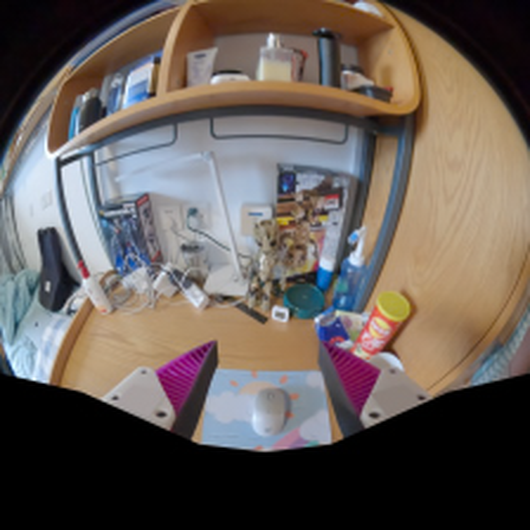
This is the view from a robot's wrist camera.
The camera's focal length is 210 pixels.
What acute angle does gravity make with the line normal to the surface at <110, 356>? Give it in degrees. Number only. 0
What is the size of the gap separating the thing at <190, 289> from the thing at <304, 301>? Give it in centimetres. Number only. 21.0
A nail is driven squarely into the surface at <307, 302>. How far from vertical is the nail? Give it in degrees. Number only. 5
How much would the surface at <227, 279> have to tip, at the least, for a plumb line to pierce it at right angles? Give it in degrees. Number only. 2
